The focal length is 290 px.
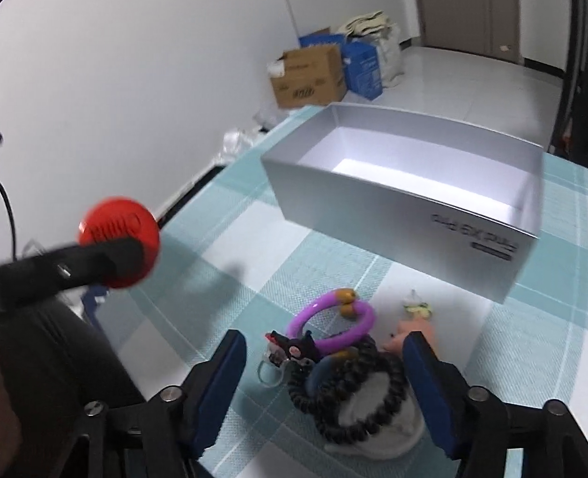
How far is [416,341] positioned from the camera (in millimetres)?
95

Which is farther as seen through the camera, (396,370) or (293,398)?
(293,398)

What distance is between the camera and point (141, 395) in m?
0.171

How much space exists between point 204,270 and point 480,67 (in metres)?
2.147

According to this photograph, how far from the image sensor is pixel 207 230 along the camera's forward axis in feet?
0.869

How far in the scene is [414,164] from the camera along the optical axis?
0.229 metres

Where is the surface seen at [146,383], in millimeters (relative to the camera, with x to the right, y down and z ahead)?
(-112, 103, 174)

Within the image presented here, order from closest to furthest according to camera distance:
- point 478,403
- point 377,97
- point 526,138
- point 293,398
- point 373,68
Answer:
point 478,403 → point 293,398 → point 526,138 → point 373,68 → point 377,97

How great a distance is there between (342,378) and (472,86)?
1734 mm

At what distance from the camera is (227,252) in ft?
0.779

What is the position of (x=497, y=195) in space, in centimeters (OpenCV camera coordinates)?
(16.1, -3.8, 18.7)

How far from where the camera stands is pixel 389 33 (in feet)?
3.746

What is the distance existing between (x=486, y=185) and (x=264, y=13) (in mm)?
1218

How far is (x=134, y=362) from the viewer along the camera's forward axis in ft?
0.622

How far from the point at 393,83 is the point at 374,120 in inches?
57.15

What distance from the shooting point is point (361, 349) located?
5.07 inches

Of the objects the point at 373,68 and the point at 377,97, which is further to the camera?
the point at 377,97

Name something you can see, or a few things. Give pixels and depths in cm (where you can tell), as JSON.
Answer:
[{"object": "purple ring", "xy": [333, 323]}, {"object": "cardboard carton", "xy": [309, 79], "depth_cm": 99.2}, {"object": "disc", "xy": [140, 227], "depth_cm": 12.4}, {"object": "small black character charm", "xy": [293, 346], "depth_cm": 13.6}, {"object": "white pouch", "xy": [380, 436]}, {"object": "black beaded bracelet", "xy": [356, 403]}]
